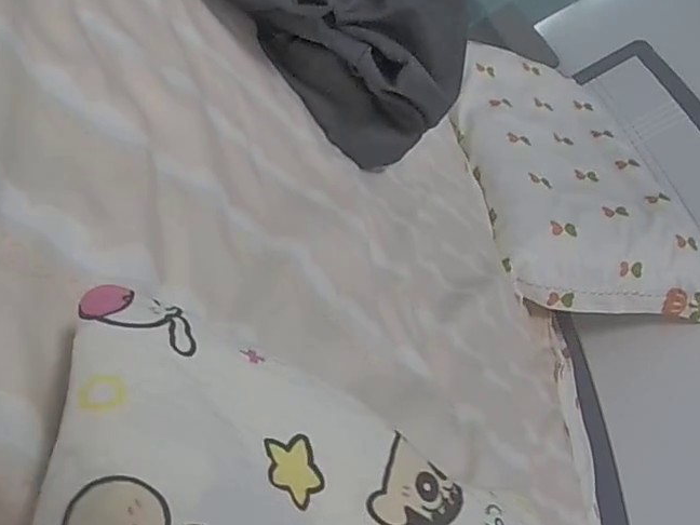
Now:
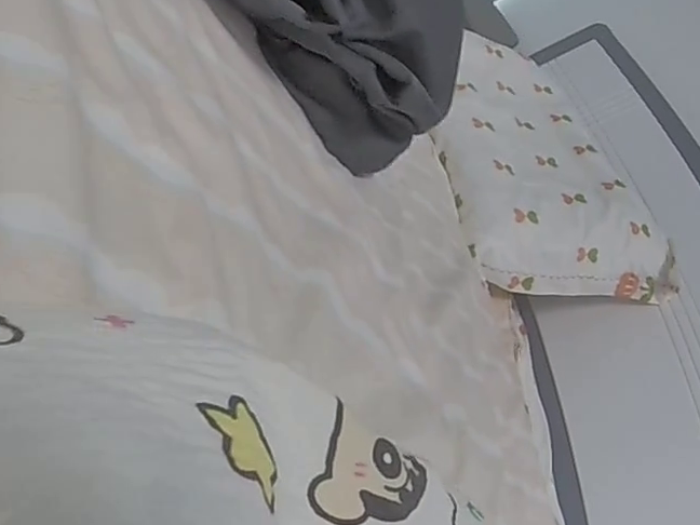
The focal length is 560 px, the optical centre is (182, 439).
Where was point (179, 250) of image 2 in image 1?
[115, 197]
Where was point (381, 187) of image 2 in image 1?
[394, 184]
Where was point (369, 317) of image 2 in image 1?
[361, 298]
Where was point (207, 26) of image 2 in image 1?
[195, 15]
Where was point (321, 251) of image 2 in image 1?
[303, 226]
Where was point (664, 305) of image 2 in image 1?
out of view
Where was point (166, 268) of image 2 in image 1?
[95, 211]
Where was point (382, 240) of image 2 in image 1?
[387, 230]
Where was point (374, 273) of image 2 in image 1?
[371, 258]
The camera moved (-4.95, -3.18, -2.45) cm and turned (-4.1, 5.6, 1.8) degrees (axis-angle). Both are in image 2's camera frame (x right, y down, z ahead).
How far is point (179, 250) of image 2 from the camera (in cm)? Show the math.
In image 1: (115, 197)
Lens distortion: too large to triangulate
Depth ≈ 22.7 cm
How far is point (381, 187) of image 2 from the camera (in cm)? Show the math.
In image 1: (394, 184)
Lens distortion: too large to triangulate
Depth ≈ 48.6 cm
